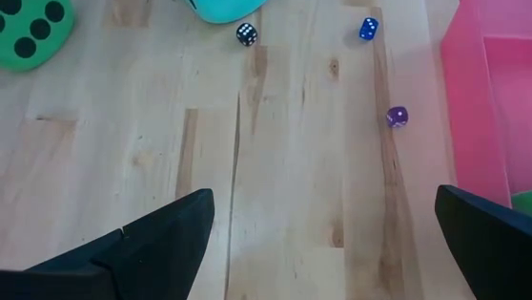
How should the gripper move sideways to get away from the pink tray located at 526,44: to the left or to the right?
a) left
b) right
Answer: a
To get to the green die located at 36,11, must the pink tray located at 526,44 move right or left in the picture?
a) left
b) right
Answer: a
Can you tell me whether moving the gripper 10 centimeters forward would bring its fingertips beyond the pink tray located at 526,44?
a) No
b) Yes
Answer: a
